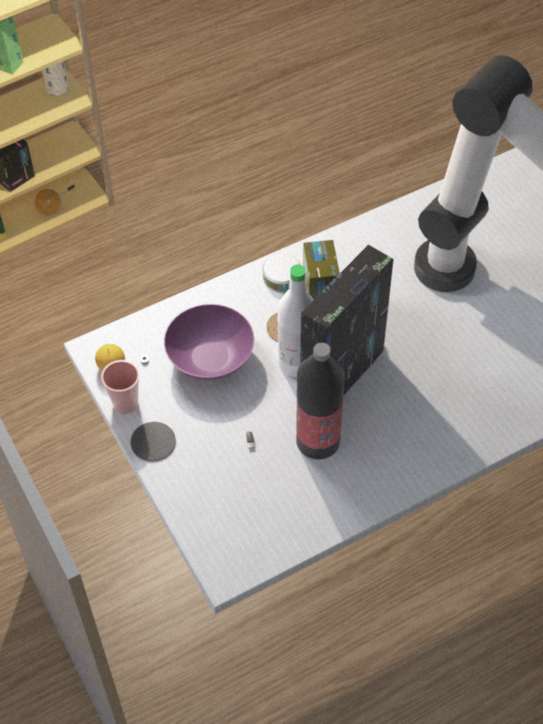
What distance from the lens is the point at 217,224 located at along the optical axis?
155.65 inches

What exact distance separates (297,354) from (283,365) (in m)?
0.065

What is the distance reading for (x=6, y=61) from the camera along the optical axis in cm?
338.5

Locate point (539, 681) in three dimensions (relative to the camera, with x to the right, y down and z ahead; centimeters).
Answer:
(66.8, 79.4, 307.8)

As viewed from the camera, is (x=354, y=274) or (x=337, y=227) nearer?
(x=354, y=274)

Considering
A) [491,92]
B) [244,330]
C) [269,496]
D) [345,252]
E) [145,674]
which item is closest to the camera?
[491,92]

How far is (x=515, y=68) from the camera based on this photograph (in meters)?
2.239

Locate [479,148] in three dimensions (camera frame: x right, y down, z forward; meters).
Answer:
(0.393, -0.403, 2.332)

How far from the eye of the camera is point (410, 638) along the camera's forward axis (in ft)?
10.318

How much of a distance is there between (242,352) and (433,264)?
1.513 ft

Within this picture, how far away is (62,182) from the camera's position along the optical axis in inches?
159.32

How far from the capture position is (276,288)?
8.763ft

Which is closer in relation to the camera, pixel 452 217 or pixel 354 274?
pixel 354 274

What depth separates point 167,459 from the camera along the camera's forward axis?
96.14 inches

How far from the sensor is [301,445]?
2.424m

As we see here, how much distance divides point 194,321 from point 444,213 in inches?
22.18

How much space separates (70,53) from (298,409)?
5.242ft

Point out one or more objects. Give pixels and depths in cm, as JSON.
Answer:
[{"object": "box", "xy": [351, 314], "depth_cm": 231.1}, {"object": "bottle", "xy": [319, 404], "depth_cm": 227.5}]
